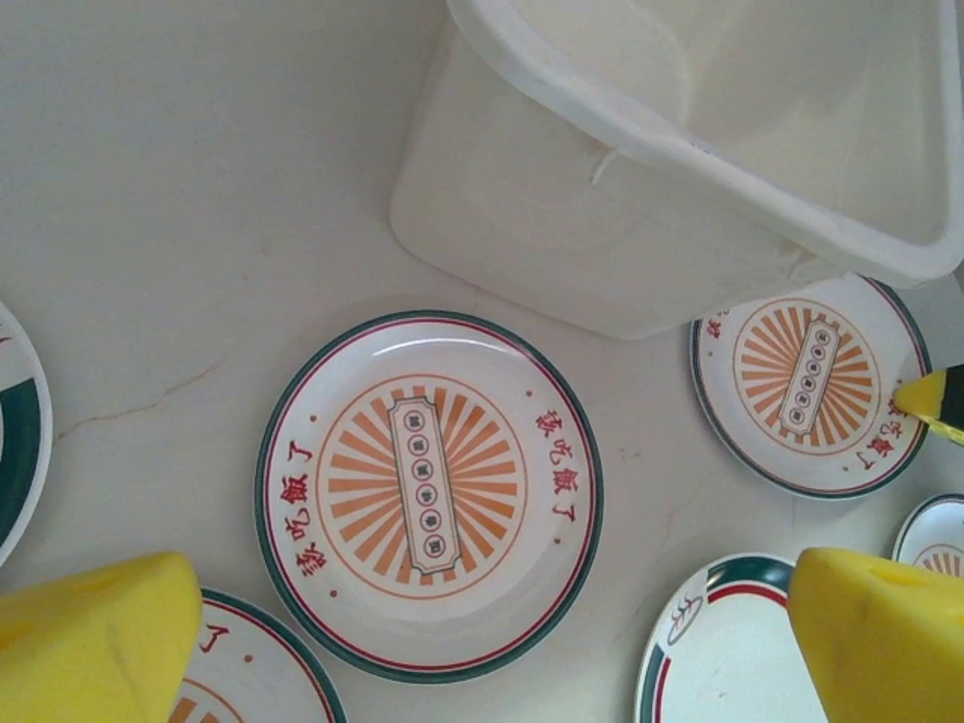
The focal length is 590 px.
Looking at this frame, how far are the fingertips from the orange-sunburst plate at (430, 494) in cm? Answer in a sentence.
Answer:
The fingertips are 21.5 cm from the orange-sunburst plate at (430, 494).
